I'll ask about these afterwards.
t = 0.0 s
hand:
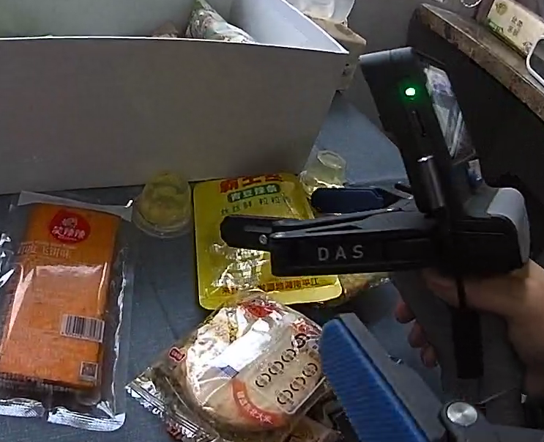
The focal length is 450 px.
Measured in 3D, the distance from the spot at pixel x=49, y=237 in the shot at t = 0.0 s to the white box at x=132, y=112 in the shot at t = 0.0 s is 9.8 cm.
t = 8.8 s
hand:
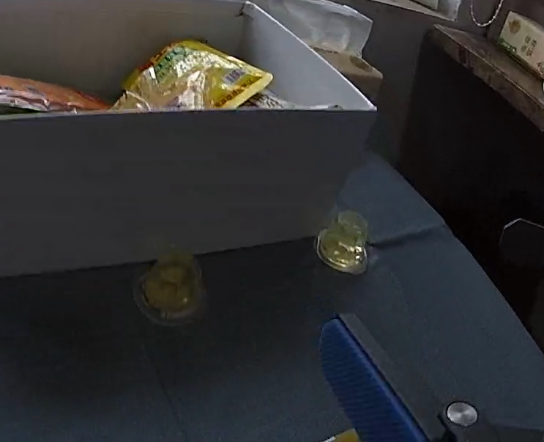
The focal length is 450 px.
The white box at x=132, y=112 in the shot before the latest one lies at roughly 27.7 cm from the camera.
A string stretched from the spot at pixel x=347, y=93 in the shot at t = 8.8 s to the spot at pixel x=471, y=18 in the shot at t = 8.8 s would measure 59.1 cm.
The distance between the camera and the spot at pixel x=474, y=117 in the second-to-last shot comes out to 108.7 cm.
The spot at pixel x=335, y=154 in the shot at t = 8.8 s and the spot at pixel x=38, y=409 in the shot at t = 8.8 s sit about 24.5 cm from each other.
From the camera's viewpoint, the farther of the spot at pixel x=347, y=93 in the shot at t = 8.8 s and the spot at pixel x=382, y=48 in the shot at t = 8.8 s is the spot at pixel x=382, y=48 in the shot at t = 8.8 s.
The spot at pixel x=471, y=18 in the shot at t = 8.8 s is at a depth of 72.8 cm.
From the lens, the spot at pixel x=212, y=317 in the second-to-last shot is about 24.4 cm away.
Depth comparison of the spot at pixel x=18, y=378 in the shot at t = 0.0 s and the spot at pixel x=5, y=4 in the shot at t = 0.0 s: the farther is the spot at pixel x=5, y=4 in the shot at t = 0.0 s.
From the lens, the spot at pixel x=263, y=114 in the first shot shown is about 33.2 cm away.
